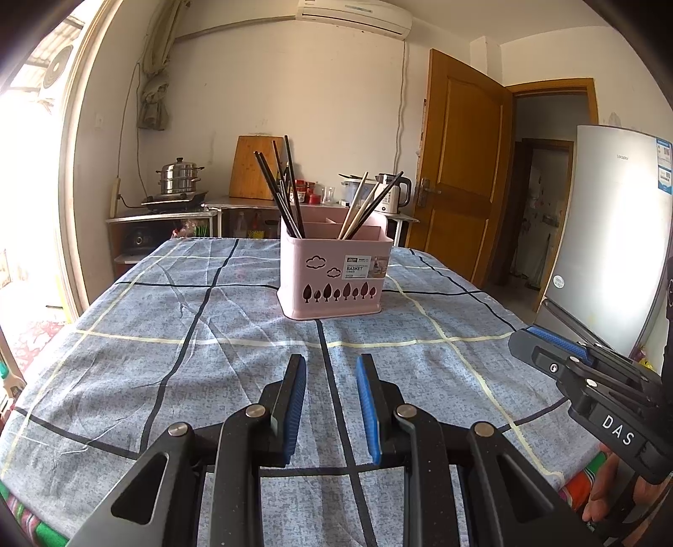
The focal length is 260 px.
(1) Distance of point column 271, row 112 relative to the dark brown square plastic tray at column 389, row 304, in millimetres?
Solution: The camera can't see the dark brown square plastic tray from here.
(2) Do you have the tabletop in sight? (Y/N)
Solution: Y
